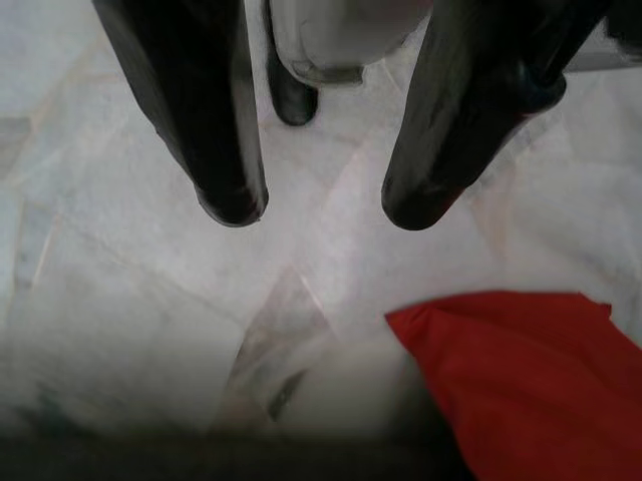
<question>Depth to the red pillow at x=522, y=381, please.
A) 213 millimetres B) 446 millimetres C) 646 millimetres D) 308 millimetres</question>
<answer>B) 446 millimetres</answer>
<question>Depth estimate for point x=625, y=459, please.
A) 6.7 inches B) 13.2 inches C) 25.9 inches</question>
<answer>B) 13.2 inches</answer>
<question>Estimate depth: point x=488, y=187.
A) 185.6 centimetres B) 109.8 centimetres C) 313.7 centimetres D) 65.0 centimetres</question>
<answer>D) 65.0 centimetres</answer>
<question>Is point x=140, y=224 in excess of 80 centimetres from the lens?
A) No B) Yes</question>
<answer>A) No</answer>
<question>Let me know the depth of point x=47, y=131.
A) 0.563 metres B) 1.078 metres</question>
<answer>A) 0.563 metres</answer>
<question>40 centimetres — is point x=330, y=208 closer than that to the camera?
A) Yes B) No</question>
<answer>B) No</answer>
